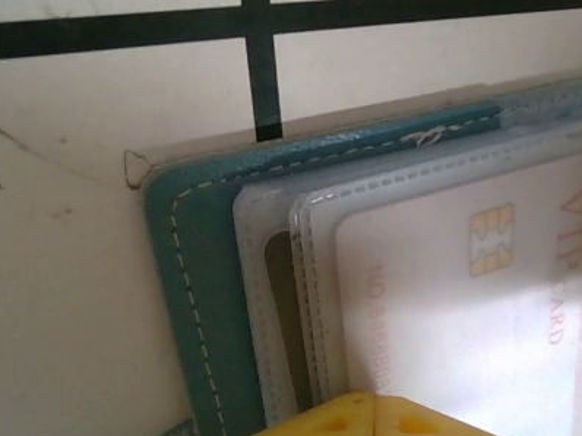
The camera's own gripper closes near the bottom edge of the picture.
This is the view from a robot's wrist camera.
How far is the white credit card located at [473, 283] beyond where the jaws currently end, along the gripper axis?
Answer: The white credit card located at [473, 283] is 1 cm ahead.
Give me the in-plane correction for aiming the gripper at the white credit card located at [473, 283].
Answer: The move is 2 cm right and 2 cm up.
